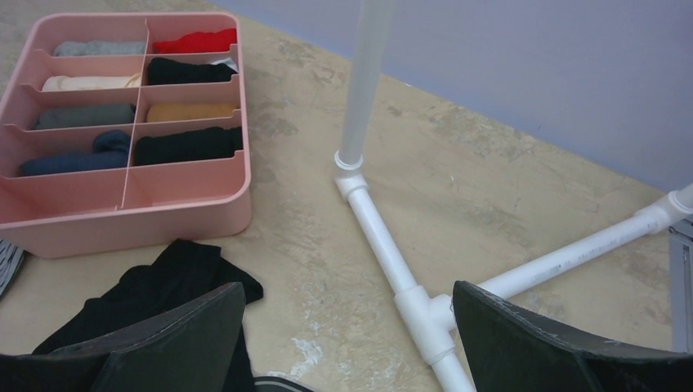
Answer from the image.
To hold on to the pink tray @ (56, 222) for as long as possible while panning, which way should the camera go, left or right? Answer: left
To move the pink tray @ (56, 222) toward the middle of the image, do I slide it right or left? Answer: right
